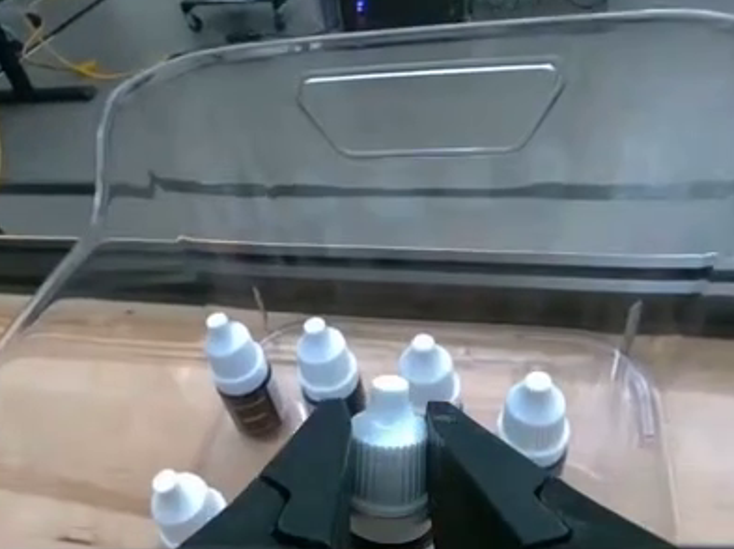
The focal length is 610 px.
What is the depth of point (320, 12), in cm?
288.0
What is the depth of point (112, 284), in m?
0.276
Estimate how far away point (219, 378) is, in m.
0.186
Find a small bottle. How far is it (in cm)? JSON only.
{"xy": [241, 372], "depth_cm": 18.4}
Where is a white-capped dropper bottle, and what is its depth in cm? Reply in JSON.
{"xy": [183, 505], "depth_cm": 14.1}
